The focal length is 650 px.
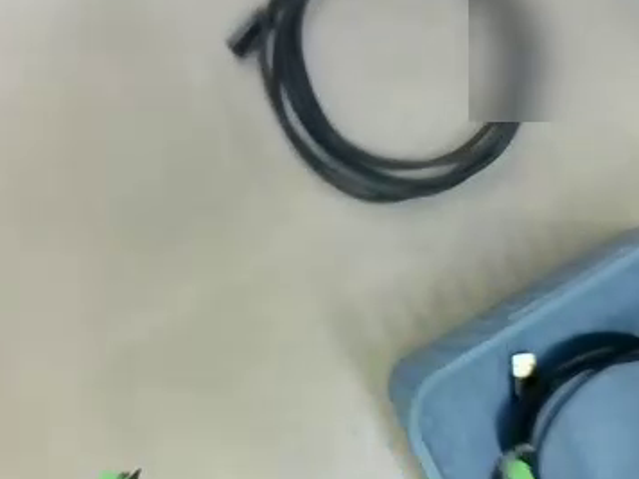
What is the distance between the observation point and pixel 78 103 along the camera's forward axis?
14.63 inches

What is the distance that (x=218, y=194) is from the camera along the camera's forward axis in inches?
14.65

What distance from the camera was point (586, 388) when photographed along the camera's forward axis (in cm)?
37.4

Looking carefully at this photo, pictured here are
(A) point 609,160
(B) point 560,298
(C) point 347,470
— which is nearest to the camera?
(B) point 560,298

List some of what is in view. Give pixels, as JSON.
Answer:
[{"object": "ring", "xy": [379, 58]}]

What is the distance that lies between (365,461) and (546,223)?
18.1cm

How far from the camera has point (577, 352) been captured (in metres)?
0.375

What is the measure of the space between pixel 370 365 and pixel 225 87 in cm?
18.5

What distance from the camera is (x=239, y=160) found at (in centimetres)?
37.4

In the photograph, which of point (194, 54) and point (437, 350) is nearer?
point (437, 350)

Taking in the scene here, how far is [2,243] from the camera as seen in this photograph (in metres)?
0.362

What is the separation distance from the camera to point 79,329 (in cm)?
36.1

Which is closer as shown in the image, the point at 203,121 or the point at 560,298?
the point at 560,298

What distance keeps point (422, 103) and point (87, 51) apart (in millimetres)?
208

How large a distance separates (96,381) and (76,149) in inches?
5.44

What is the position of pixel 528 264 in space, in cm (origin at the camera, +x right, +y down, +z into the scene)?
(12.7, 1.4, 38.1)

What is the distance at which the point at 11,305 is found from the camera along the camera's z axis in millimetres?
359

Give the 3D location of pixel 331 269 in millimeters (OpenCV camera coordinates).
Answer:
(7, 17, 373)
